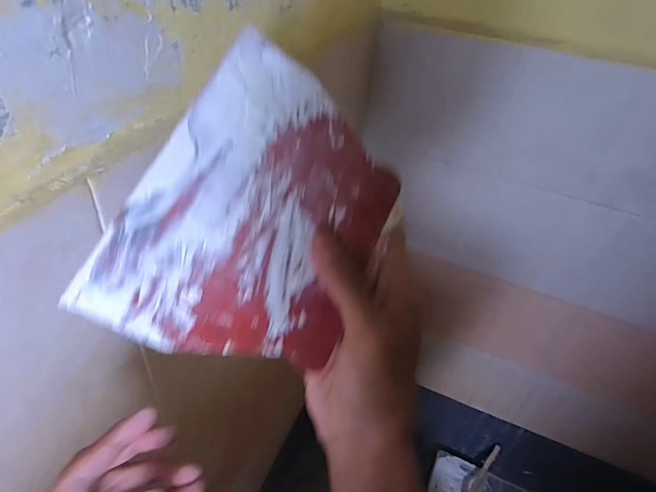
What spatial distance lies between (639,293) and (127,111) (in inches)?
41.12

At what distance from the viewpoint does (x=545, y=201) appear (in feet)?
3.27

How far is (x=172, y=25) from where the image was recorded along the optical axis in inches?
12.98

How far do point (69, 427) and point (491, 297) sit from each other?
3.644 feet

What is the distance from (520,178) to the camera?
1016mm

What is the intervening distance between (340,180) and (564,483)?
1.58 meters

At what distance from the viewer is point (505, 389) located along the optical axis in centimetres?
127.9

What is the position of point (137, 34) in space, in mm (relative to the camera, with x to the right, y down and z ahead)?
(-136, -151, 301)

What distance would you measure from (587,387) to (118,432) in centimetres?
129.3

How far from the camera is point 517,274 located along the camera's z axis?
114.0 centimetres

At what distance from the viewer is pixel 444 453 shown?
148.6 centimetres

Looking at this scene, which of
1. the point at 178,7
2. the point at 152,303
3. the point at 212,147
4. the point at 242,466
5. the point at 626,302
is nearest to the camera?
the point at 152,303

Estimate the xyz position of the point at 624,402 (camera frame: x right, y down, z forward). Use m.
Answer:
(0.833, 0.439, 1.169)

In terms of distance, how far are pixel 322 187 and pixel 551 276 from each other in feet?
3.34

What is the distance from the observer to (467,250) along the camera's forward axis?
1.18 m

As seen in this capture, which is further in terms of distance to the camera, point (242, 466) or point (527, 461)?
point (527, 461)

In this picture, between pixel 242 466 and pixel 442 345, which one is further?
pixel 442 345

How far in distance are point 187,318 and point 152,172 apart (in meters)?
0.07

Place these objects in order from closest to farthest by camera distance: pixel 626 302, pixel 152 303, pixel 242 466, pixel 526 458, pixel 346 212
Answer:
pixel 152 303
pixel 346 212
pixel 242 466
pixel 626 302
pixel 526 458

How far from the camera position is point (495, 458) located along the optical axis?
140.7 cm

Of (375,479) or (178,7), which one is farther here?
(178,7)

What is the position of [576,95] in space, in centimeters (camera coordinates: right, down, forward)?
(50.3, -30.5, 84.2)

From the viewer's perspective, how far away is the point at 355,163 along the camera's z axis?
264 millimetres
